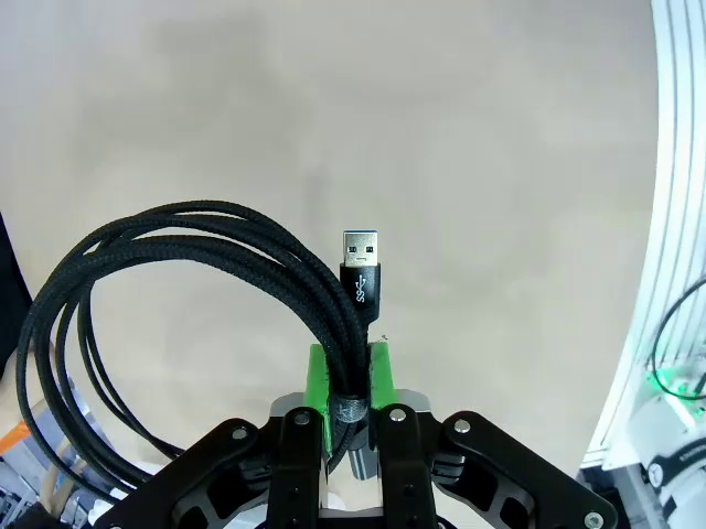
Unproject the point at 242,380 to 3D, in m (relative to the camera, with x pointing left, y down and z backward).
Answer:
(0.101, 0.101, -0.348)

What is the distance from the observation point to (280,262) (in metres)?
0.13

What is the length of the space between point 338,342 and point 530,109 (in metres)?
0.20

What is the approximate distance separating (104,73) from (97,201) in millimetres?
106

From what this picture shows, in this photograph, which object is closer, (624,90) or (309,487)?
(309,487)

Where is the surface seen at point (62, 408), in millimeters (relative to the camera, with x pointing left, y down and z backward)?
(125, 59, -133)

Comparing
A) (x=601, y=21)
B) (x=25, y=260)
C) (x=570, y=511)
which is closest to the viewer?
(x=570, y=511)

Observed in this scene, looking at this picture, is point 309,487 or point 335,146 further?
point 335,146

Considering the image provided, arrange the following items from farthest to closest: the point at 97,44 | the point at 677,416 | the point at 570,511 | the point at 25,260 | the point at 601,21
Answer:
the point at 677,416 → the point at 25,260 → the point at 97,44 → the point at 601,21 → the point at 570,511

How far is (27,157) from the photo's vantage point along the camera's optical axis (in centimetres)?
27.0

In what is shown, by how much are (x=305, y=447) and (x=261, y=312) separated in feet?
0.75

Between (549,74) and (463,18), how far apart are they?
0.214ft

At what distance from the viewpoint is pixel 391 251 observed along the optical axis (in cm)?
27.8

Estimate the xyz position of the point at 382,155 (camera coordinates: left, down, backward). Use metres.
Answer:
(-0.019, -0.074, -0.250)

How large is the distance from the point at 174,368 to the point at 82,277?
0.26 metres

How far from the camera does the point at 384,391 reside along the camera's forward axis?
11.8 centimetres

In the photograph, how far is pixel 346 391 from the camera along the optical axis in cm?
13.9

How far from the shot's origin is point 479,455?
0.300 ft

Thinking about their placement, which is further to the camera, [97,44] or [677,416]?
[677,416]

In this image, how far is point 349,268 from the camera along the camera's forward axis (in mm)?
139

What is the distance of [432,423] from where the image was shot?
107 millimetres

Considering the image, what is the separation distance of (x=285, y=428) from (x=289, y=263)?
0.05 metres

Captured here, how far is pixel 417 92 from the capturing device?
0.752 feet
